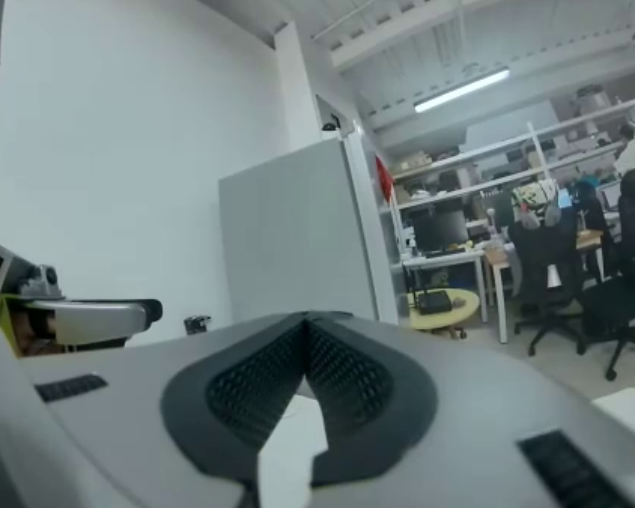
How far is the surface at (112, 75) from me, looking through this camera? Round it.
Answer:
19in
the depth at the surface at (236, 133)? Round it.
Answer:
39in
Which sits closer to the camera, the surface at (214, 101) or the surface at (479, 337), in this frame?
Answer:
The surface at (214, 101)
Checking: how far is the surface at (152, 155) from my camera right now? Round it.
Answer:
26in
